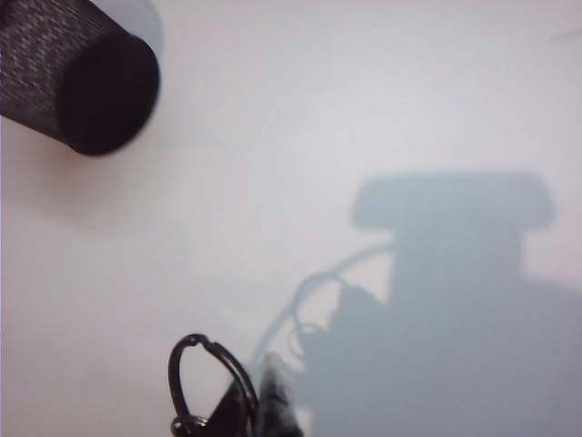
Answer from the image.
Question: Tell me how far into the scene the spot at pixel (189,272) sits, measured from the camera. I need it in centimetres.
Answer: Depth: 22.7 centimetres.

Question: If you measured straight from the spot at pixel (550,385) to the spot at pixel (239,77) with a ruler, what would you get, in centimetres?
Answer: Best guess: 21.1 centimetres.

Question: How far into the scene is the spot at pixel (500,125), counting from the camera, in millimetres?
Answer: The spot at pixel (500,125) sits about 186 millimetres away.

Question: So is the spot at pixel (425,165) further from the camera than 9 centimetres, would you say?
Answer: yes

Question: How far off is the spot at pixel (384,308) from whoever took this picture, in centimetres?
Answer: Around 19.0 centimetres.

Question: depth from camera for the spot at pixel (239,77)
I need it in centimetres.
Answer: Estimated at 23.7 centimetres.

